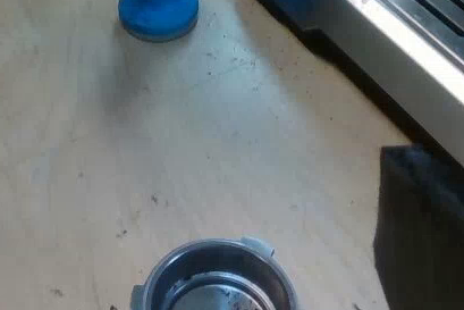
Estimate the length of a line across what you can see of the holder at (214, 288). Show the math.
True span ≈ 5.6 cm
Opposite edges: (146, 279), (288, 279)
Span in the image = 288 - 146 = 142 px
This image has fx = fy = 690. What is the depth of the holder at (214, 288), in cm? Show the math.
Depth = focal length * true span / span in the image = 690 * 5.6 / 142 = 27.2 cm
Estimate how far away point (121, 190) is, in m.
0.35
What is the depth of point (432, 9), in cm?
35.6
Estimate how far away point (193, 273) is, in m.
0.29
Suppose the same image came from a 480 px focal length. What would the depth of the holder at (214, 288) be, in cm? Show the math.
Depth = focal length * true span / span in the image = 480 * 5.6 / 142 = 18.9 cm
